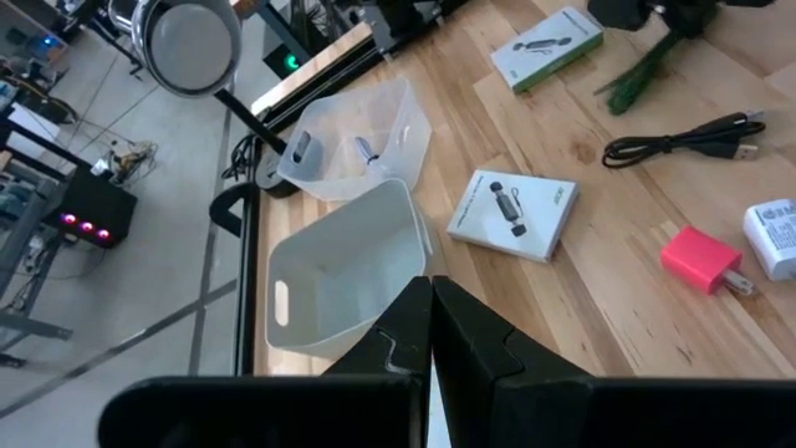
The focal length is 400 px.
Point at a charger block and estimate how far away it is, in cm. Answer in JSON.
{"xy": [703, 260], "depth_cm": 28.9}
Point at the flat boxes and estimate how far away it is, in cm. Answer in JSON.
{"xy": [513, 215], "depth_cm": 40.9}
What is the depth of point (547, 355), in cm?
6.5
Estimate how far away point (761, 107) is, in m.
0.349
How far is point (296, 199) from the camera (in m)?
0.653
